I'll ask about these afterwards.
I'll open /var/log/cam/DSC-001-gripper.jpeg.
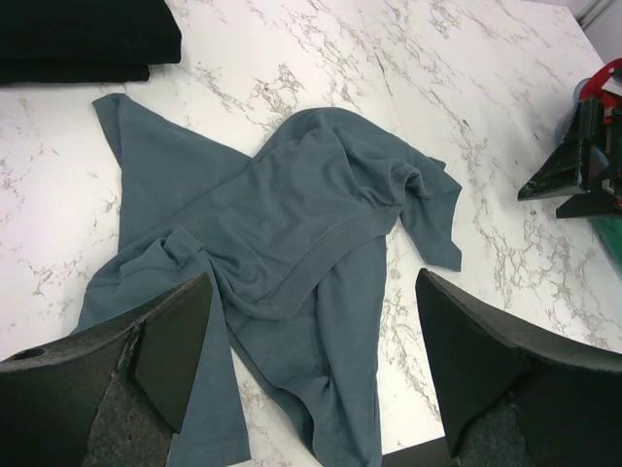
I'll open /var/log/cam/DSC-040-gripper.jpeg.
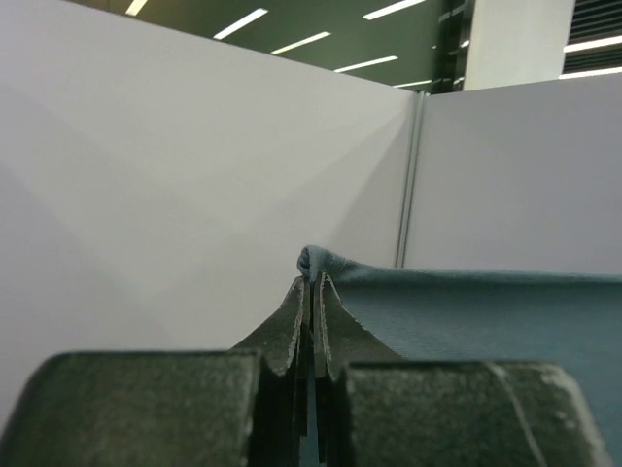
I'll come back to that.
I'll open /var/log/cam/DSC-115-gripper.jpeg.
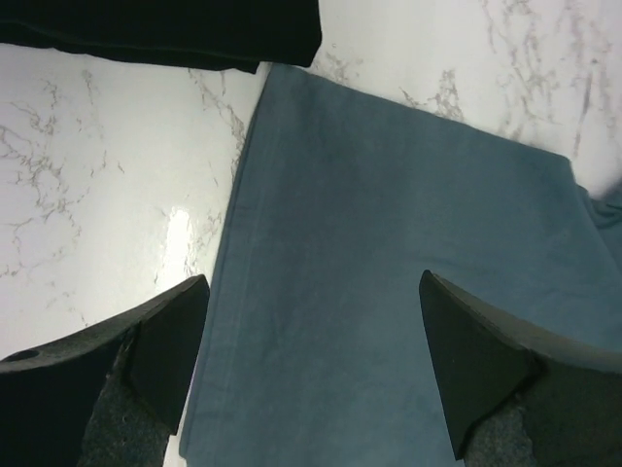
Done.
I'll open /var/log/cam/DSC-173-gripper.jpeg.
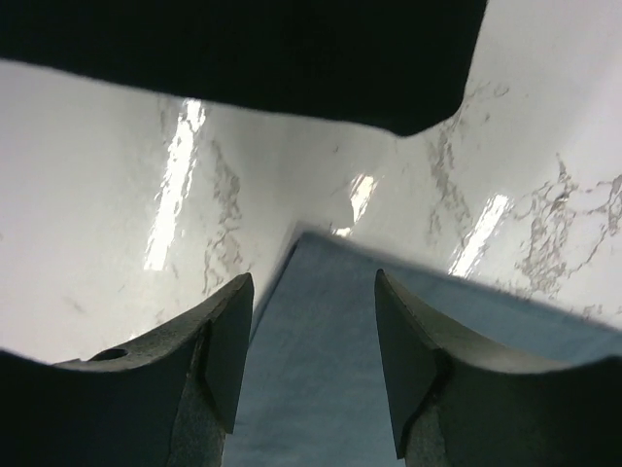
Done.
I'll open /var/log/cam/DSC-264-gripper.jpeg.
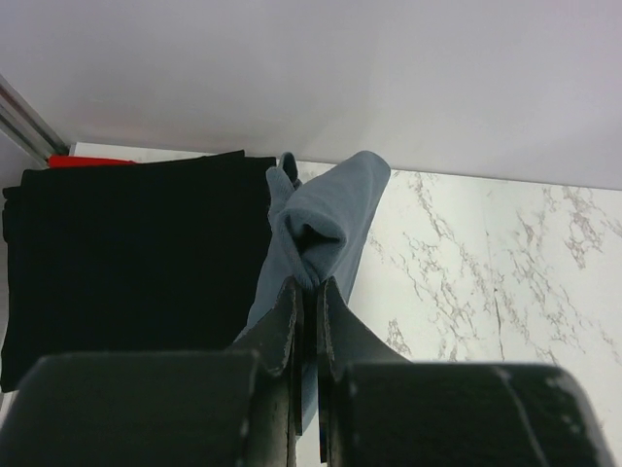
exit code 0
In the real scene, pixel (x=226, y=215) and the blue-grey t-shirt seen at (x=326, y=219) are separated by 11.9 in, point to point.
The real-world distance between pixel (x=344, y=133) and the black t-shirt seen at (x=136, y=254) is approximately 11.1 in.
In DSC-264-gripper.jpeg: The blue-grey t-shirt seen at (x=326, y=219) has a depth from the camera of 5.7 in.
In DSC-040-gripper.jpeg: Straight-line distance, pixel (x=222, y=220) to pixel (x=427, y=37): 88.2 in.
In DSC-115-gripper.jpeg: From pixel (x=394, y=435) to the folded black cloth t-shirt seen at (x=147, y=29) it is 15.7 in.
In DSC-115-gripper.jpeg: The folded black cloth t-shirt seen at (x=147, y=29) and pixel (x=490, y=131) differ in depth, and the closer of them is the folded black cloth t-shirt seen at (x=147, y=29).
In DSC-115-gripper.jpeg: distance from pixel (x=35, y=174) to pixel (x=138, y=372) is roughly 10.7 in
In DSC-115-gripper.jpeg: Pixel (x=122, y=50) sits 10.9 in from the camera.
